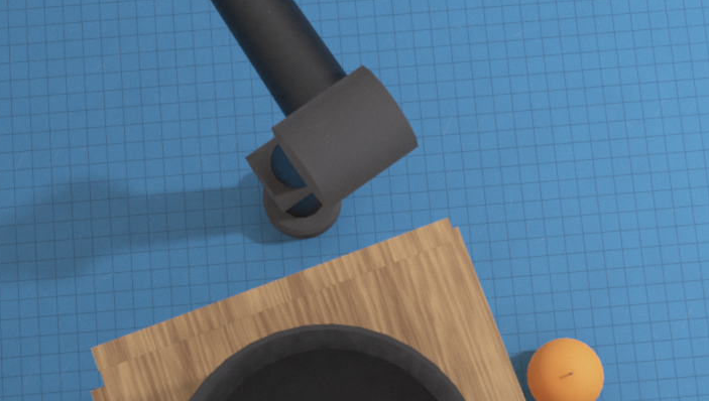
Quick one: depth of the point at (321, 214)?
Answer:
4.5 feet.
Compared with the point at (333, 213), is the point at (240, 39) closer to the camera?
Answer:
yes
does the point at (582, 378) exceed 6.3 feet in distance from the camera
Answer:
no
camera to the point at (127, 70) distance pls
Answer:
About 4.7 feet.
How far is the point at (573, 373) from me, looking through this camera?
Answer:
4.3 feet.
Is it more than 7.8 feet from the camera to the point at (701, 212)?
Answer:
no
Find the real distance, not the image one, between the point at (321, 214) and the point at (127, 70).
Answer:
Roughly 0.9 feet in a straight line.
